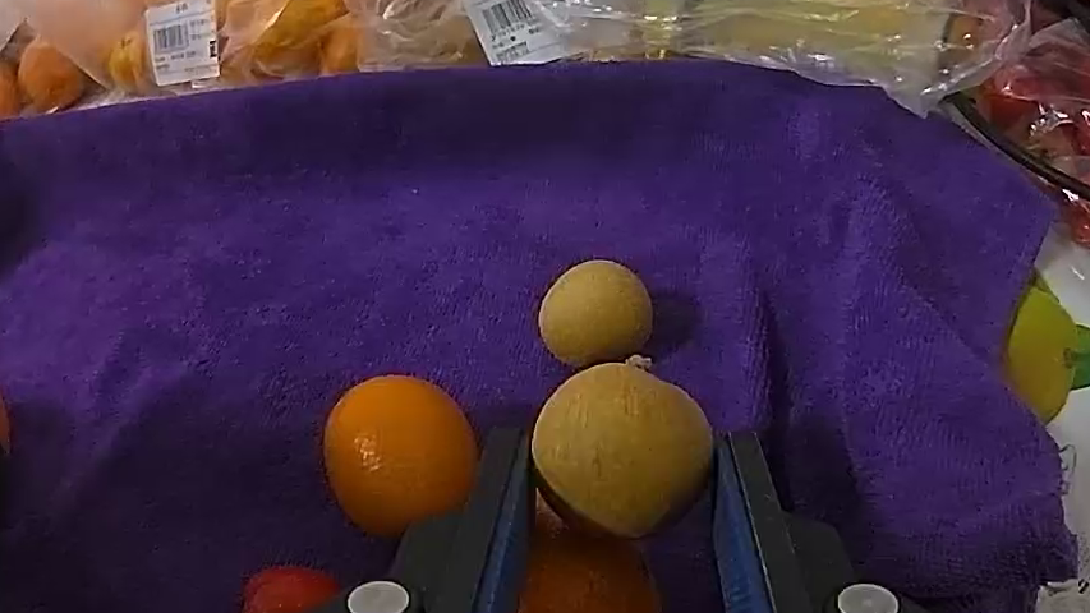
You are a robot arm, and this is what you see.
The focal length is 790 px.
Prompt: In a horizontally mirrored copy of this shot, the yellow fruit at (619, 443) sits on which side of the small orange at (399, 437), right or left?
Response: left

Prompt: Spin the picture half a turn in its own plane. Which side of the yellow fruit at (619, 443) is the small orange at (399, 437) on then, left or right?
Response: right

